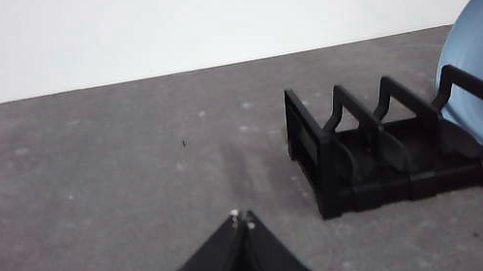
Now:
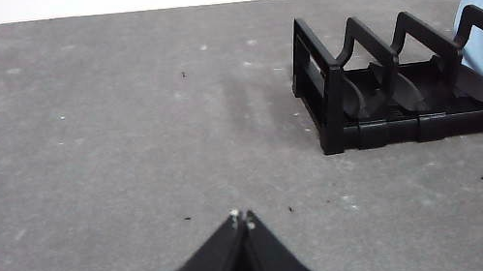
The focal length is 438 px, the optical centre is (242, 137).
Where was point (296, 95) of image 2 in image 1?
[292, 158]
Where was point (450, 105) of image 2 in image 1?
[438, 162]
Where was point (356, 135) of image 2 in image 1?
[351, 199]
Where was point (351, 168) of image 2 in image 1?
[350, 233]
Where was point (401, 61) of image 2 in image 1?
[389, 120]
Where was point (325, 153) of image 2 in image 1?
[324, 218]
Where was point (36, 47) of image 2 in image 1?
[42, 125]
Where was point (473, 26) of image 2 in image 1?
[453, 84]
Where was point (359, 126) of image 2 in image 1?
[353, 190]
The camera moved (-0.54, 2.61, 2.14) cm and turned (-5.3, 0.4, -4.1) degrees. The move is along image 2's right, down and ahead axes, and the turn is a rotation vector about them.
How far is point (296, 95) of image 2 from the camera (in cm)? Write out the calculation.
In image 1: (292, 158)
Lens distortion: small
Corrected for the turn = (292, 158) rotated by (5.3, -0.4, 4.1) degrees = (289, 121)
Disparity in y = 121 - 95 = 26 px
Pixels from centre = 121 - 137 = -16 px
Depth = (focal length * move down - pixels from centre * move ahead) / disparity = (438 * 2.61 - (-16) * 2.14) / 26 = (1143.18 - (-34.24)) / 26 = 1177.42 / 26 = 45.3 cm
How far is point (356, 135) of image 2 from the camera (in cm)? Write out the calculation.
In image 1: (351, 199)
Lens distortion: small
Corrected for the turn = (351, 199) rotated by (5.3, -0.4, 4.1) degrees = (344, 165)
Disparity in y = 165 - 135 = 30 px
Pixels from centre = 165 - 137 = 28 px
Depth = (focal length * move down - pixels from centre * move ahead) / disparity = (438 * 2.61 - 28 * 2.14) / 30 = (1143.18 - 59.92) / 30 = 1083.26 / 30 = 36.1 cm
